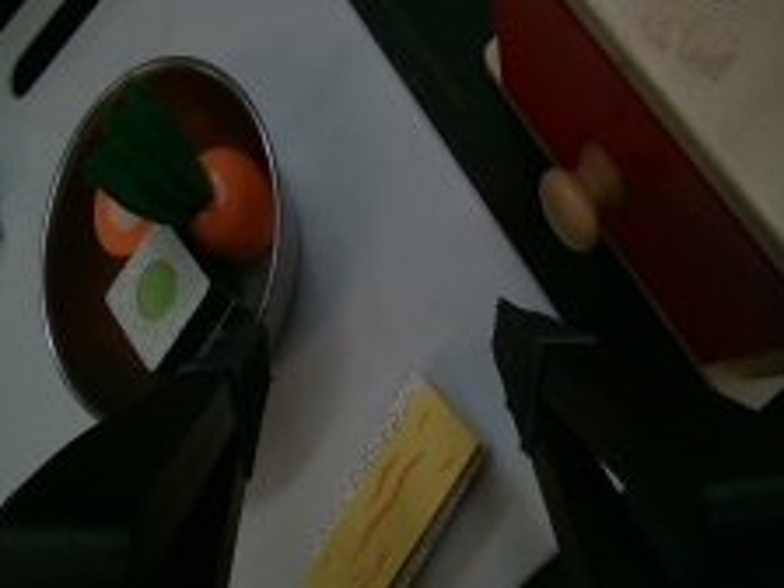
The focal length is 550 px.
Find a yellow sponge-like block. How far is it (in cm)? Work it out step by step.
Position in the image: (397, 512)
Opposite edges: (349, 493), (433, 542)
Span in the image = √((433 − 349)² + (542 − 493)²) = 97 px
Physical span ≈ 3.3 cm
Distance from the camera = focal length × physical span / span in the image = 550 × 3.3 / 97 = 18.7 cm
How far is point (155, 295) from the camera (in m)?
0.221
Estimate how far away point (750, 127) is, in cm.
11.4
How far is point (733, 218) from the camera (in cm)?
12.2
